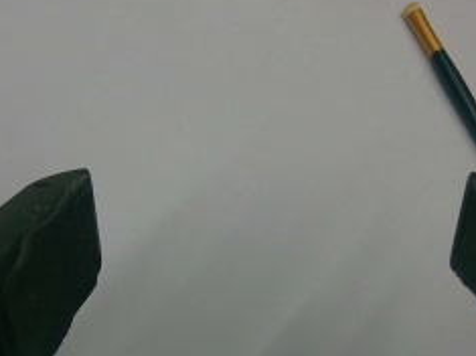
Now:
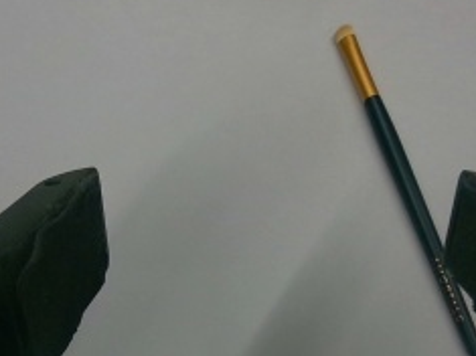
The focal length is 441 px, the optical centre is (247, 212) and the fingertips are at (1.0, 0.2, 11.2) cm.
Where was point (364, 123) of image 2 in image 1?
[431, 75]
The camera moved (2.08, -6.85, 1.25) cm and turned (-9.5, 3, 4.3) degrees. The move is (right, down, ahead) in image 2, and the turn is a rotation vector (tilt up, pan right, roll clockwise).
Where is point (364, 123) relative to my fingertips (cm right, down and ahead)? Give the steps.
In image 1: (431, 75)
Lens distortion: small
Without the rotation = (431, 75) rotated by (9.5, -3, -4.3) degrees = (402, -20)
Parallax in y = -20 - 123 = -143 px
Pixels from centre = -20 - 212 = -232 px
Depth = (focal length * move down - pixels from centre * move ahead) / parallax = (441 * (-6.85) - (-232) * 1.25) / (-143) = (-3020.85 - (-290)) / (-143) = -2730.85 / (-143) = 19.1 cm
Right of the camera = (x - centre x) * depth / focal length = (364 - 247) * 19.1 / 441 = 5.1 cm
Down from the camera = (y - centre y) * depth / focal length = (123 - 212) * 19.1 / 441 = -3.9 cm
From the fingertips = (right, down, depth) - fingertips = (5.1, -3.9, 19.1) - (1.0, 0.2, 11.2) = (4.1, -4.1, 7.9) cm
Is that point where the fingertips would close? no
